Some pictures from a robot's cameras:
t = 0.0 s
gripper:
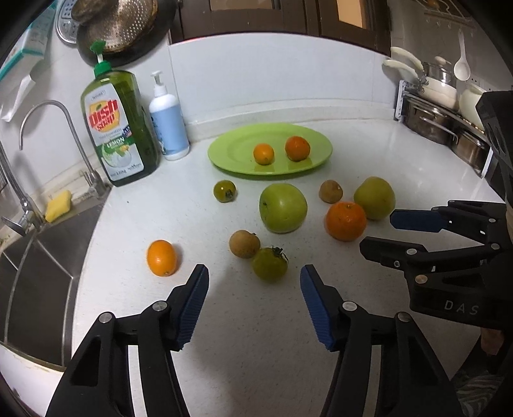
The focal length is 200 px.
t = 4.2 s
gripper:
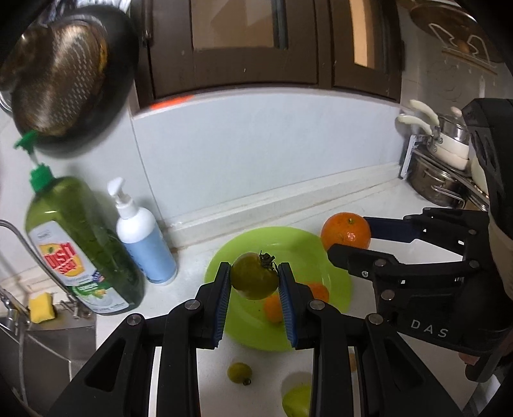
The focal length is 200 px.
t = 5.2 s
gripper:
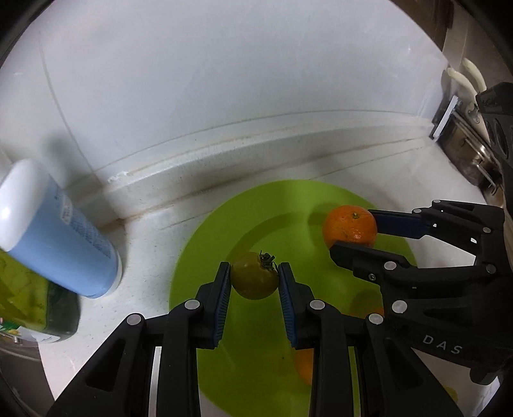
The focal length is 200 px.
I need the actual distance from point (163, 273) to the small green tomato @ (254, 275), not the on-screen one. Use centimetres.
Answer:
9.6
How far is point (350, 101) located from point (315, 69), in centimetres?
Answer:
8.1
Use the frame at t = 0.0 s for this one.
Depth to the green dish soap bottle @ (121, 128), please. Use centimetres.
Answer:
25.2
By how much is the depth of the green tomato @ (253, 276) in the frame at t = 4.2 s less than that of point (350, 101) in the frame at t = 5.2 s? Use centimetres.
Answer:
9.8
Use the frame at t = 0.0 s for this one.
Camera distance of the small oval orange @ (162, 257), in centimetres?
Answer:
16.3
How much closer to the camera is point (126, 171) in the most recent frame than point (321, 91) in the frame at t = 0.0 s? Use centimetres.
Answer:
28.5
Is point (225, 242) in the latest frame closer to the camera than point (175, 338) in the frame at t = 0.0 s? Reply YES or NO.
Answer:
NO.
